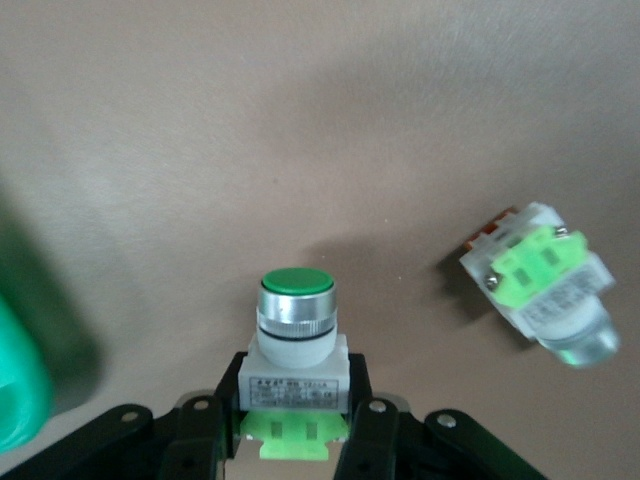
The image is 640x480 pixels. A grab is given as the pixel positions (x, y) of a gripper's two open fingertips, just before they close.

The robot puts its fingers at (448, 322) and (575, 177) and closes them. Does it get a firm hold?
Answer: Yes

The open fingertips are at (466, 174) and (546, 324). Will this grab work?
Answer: No

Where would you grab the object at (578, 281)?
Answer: [[478, 328], [597, 239]]

